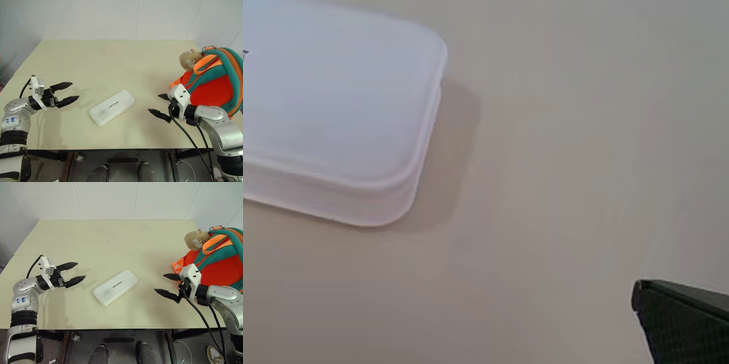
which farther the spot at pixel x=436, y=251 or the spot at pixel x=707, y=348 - The spot at pixel x=436, y=251
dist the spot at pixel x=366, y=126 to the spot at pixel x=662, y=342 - 119 millimeters
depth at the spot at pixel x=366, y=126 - 189 millimeters
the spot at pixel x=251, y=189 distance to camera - 185 millimeters
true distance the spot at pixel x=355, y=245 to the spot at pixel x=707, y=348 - 130 millimeters
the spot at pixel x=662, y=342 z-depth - 97 millimeters
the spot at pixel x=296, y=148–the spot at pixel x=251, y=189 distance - 22 millimeters
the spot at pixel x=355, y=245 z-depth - 194 millimeters
